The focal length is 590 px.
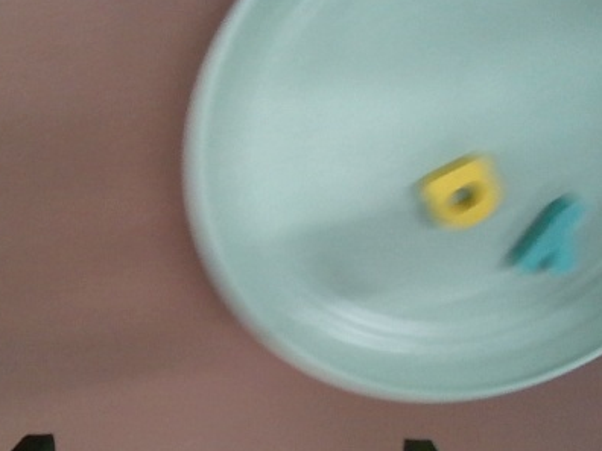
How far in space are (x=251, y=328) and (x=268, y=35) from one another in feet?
0.425

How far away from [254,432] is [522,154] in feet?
0.590

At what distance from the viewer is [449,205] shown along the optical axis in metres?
0.237

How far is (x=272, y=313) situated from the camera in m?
0.234

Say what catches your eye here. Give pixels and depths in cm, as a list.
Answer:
- green plate [285,175]: 22.5 cm

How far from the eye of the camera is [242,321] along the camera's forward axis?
262 millimetres

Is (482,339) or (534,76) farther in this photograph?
(482,339)

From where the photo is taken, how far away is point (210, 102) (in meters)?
0.194

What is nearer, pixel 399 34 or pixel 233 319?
pixel 399 34

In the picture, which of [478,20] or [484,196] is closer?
[478,20]

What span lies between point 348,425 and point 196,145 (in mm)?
167

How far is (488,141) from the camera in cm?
22.8

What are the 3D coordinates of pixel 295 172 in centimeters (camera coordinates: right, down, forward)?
(-0.2, -2.0, 22.6)

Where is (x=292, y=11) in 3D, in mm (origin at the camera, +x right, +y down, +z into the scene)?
(-3, -71, 196)

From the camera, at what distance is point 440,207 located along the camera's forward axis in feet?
0.766

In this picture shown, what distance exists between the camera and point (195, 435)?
0.290 meters

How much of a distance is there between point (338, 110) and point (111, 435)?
0.643ft

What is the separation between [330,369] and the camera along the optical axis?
0.242m
